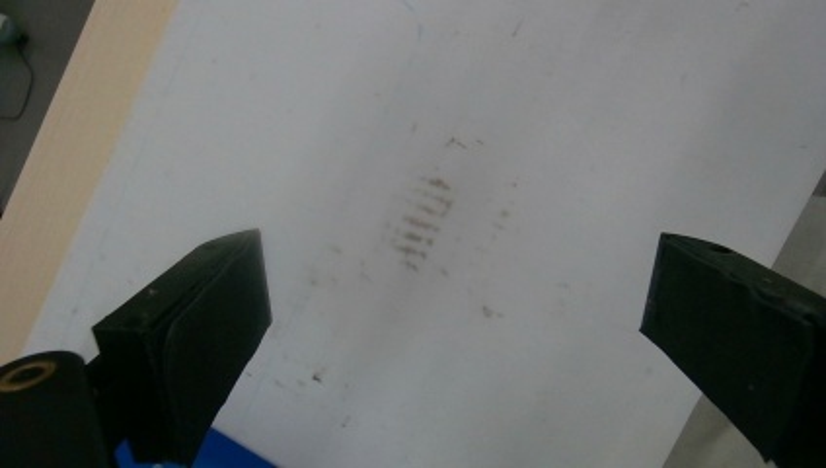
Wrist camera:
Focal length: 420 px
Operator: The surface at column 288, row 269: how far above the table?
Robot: About 0 cm
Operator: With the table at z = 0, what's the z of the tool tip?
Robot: About 21 cm
